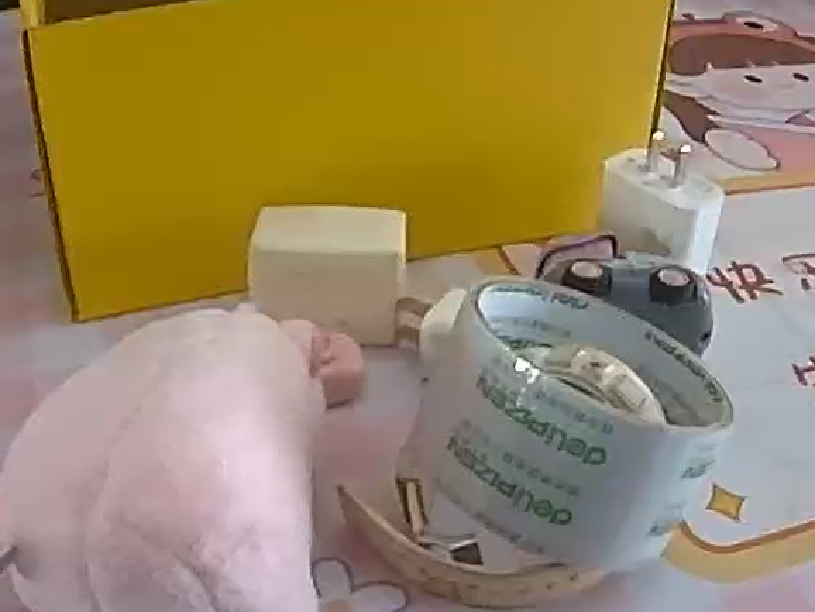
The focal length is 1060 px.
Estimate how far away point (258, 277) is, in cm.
35.8
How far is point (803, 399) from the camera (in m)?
0.349
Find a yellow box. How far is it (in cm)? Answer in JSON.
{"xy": [341, 75], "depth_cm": 34.9}
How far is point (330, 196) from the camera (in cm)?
38.0
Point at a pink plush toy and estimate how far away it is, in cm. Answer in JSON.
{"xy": [172, 491], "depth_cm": 23.0}
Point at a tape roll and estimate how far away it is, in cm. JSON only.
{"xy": [567, 427], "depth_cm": 25.0}
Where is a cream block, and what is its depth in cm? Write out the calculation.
Location: (327, 265)
Opposite edges: (247, 277), (408, 277)
Span in pixels = 408 - 247 = 161 px
Real span ≈ 5.5 cm
Distance from the camera = focal length · real span / span in pixels = 1060 · 5.5 / 161 = 36.2 cm
